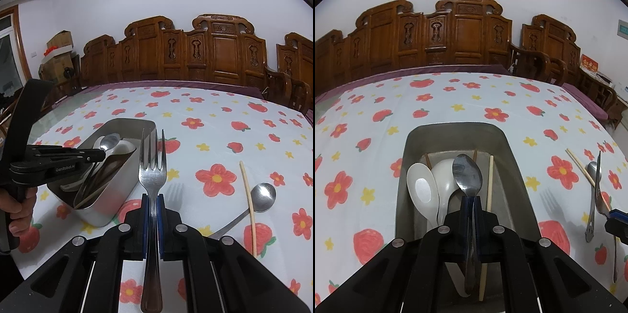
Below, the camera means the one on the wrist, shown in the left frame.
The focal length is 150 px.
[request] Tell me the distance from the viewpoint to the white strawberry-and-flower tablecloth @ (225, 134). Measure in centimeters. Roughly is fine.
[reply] 31 centimeters
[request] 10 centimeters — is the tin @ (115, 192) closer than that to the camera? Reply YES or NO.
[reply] NO
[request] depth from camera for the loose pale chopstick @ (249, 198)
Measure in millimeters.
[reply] 182 millimeters
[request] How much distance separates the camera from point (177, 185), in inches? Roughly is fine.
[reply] 9 inches
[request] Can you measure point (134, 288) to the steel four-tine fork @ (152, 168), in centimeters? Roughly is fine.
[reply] 14 centimeters
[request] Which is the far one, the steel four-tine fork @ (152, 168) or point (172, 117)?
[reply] point (172, 117)
